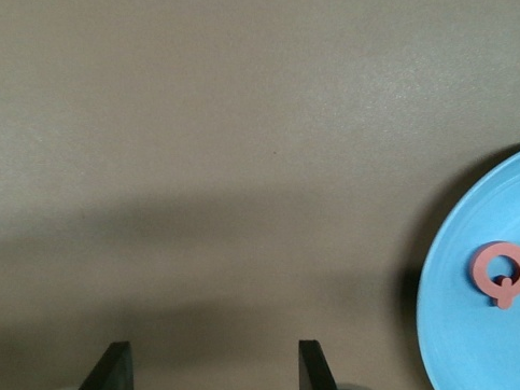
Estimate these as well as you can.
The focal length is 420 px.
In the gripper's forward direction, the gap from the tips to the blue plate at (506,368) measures 3.0 inches.
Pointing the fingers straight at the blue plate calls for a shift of 6.7 inches right and 1.9 inches down.
